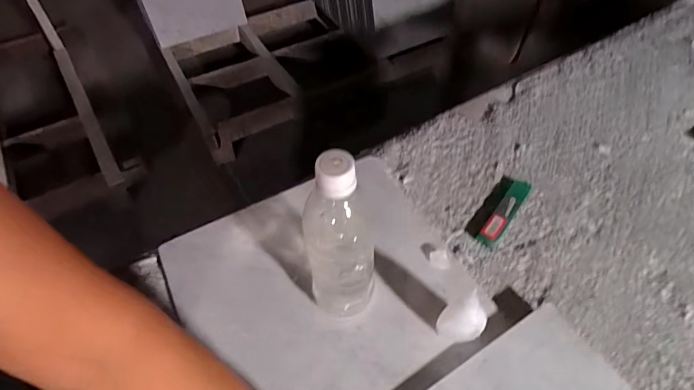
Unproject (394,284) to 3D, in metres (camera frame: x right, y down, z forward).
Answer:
(0.054, 0.102, 0.496)

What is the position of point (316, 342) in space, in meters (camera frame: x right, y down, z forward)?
(-0.032, 0.154, 0.454)

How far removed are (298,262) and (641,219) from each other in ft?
1.43

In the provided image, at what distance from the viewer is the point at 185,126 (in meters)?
1.84

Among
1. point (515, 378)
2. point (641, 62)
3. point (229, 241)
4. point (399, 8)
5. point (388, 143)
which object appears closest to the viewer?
point (515, 378)

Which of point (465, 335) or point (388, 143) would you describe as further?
point (388, 143)

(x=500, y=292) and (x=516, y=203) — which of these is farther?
(x=516, y=203)

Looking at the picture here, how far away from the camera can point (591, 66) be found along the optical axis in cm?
75.5

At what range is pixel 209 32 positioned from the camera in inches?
80.78

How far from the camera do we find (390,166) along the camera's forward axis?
2.028 ft

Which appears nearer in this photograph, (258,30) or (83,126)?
(83,126)

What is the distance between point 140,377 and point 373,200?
0.37 metres

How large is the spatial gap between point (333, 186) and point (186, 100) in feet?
5.78

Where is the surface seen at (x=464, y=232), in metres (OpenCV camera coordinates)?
(0.146, 0.046, 0.541)

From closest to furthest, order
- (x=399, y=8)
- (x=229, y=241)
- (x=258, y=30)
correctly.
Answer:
(x=229, y=241)
(x=258, y=30)
(x=399, y=8)

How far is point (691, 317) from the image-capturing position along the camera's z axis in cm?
46.8

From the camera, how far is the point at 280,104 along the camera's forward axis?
1.81 metres

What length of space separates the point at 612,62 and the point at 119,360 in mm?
848

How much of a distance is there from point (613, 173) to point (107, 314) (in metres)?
0.62

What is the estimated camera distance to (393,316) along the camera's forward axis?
0.47m

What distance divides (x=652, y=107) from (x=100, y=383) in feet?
2.60

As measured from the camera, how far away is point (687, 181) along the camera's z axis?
586 mm

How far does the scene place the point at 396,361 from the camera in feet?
1.44
